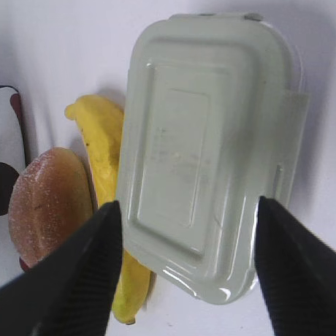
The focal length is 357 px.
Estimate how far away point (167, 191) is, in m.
0.19
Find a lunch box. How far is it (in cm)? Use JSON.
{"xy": [203, 148], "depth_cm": 17.6}
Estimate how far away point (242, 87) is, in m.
0.16
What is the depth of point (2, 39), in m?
0.43
